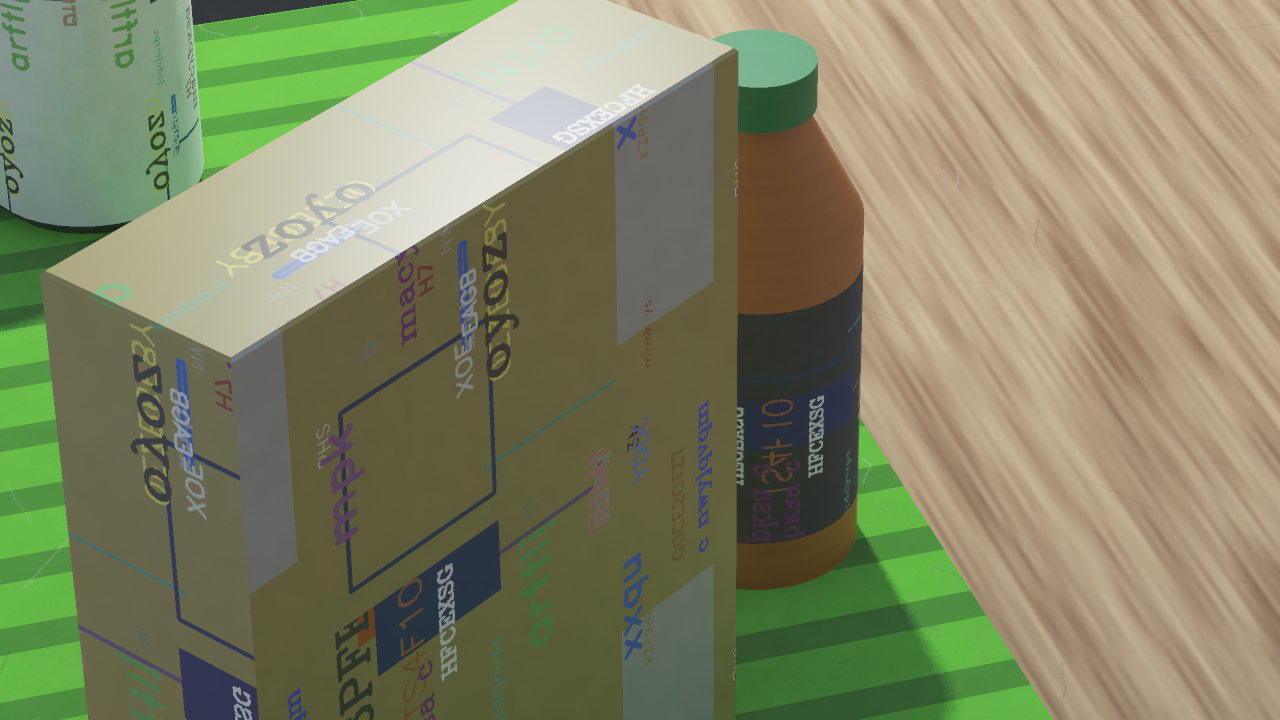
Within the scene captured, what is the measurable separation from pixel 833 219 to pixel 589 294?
142 millimetres

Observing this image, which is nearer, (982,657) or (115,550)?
(115,550)

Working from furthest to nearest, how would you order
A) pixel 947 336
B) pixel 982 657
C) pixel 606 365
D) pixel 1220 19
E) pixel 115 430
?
pixel 1220 19
pixel 947 336
pixel 982 657
pixel 606 365
pixel 115 430

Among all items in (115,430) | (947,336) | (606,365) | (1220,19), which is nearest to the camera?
(115,430)

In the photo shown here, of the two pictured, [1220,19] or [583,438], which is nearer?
[583,438]

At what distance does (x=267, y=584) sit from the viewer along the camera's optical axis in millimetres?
814

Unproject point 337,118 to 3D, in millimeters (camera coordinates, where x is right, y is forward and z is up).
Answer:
(-65, 859, 52)

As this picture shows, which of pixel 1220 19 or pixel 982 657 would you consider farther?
pixel 1220 19

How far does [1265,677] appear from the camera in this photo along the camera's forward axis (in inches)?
39.92

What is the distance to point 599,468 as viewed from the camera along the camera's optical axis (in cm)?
89.8

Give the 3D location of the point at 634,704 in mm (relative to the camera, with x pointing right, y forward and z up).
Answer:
(-1, 946, -82)

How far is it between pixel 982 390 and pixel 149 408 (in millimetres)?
377

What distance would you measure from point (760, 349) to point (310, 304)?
0.230 metres

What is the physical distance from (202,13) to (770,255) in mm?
1961

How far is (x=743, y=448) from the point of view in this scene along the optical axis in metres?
1.021

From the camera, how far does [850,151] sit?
1.239m

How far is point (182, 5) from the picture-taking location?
3.874 feet

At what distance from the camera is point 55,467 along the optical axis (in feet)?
3.597

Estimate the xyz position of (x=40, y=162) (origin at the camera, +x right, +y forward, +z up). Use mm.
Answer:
(-178, 1184, 59)

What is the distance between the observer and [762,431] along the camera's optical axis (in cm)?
101.8

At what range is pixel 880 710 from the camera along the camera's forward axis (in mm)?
1002

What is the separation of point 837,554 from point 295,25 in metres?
0.346

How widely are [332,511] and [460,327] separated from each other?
0.157ft
